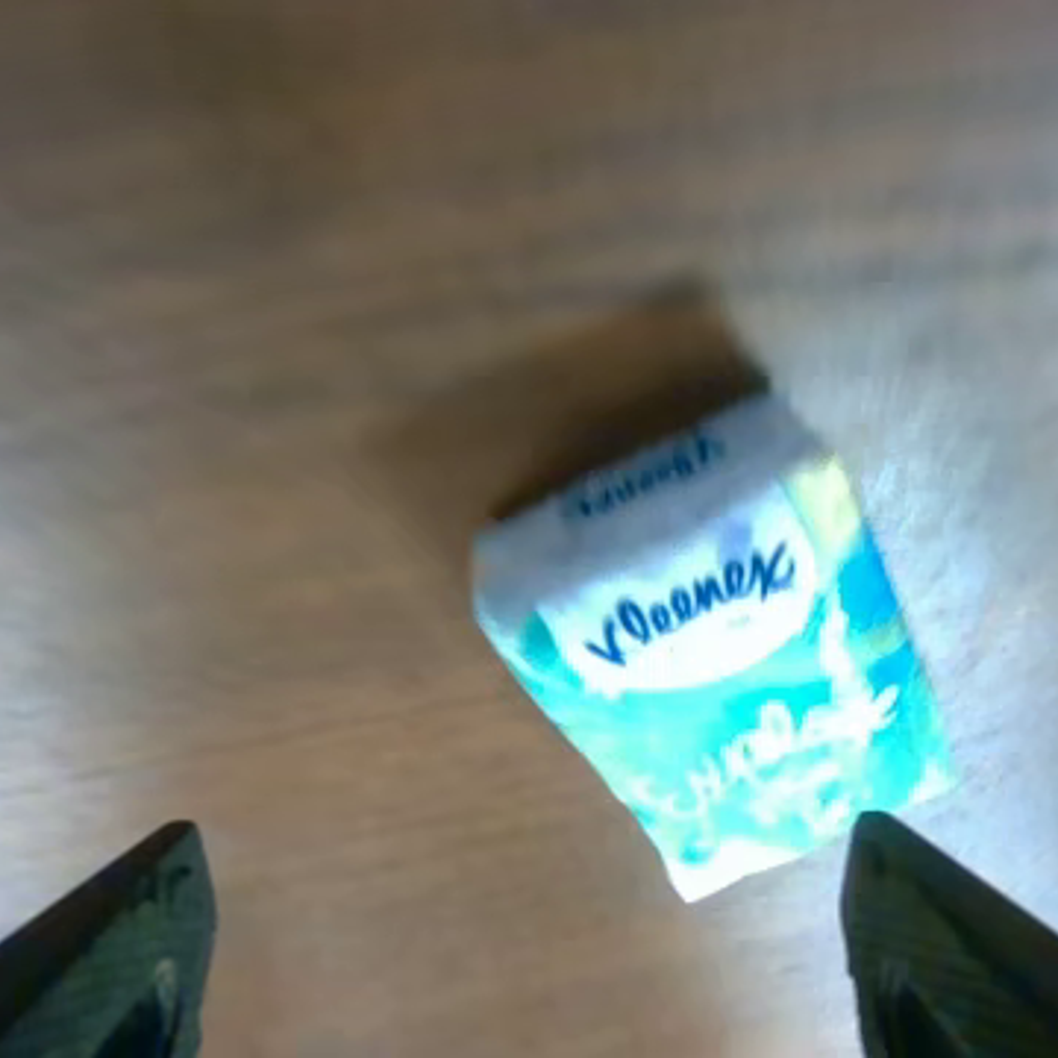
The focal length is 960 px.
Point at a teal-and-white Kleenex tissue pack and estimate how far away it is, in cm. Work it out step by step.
Position in the image: (686, 603)
Edges: (559, 728), (887, 575)
Size in the image = sqrt((887 - 559)^2 + (728 - 575)^2) = 362 px
Real size: about 5.1 cm
Distance from the camera = focal length * real size / size in the image = 960 * 5.1 / 362 = 13.5 cm
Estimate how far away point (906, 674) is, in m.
0.142
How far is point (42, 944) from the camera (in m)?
0.068
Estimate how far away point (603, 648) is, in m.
0.129
